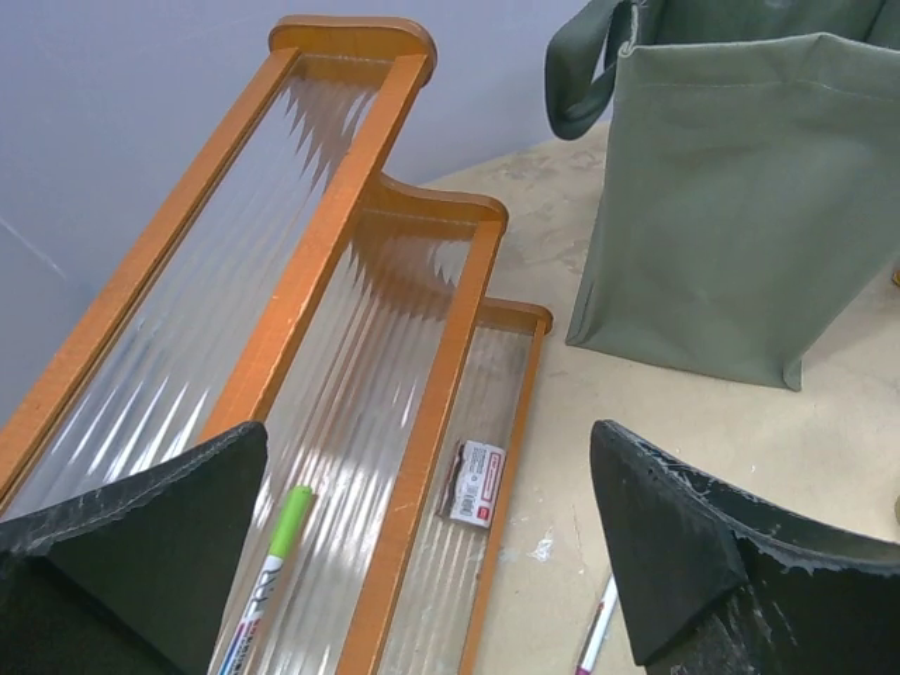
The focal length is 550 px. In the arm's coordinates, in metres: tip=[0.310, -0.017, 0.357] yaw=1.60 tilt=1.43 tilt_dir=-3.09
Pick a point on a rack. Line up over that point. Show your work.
Rack: at (326, 239)
Where the gripper would land: (497, 617)
Gap right in the picture ~ -0.058 m
Gap up in the picture ~ 0.120 m
Picture right, in the arm's axes = (cos(yaw), sin(yaw)) = (cos(1.60), sin(1.60)) = (-0.029, 1.000)
Picture up, in the arm's axes = (-sin(yaw), cos(yaw)) = (-1.000, -0.029)
Move = gap right * picture right + gap up * picture up = -0.058 * (-0.029, 1.000) + 0.120 * (-1.000, -0.029) = (-0.118, -0.061) m
Target = tip + move = (0.310, -0.017) + (-0.118, -0.061) = (0.192, -0.078) m
Distance to move = sqrt((-0.118)**2 + (-0.061)**2) = 0.133 m
Lined up already (within 0.02 m)? 0.133 >= 0.02, so no
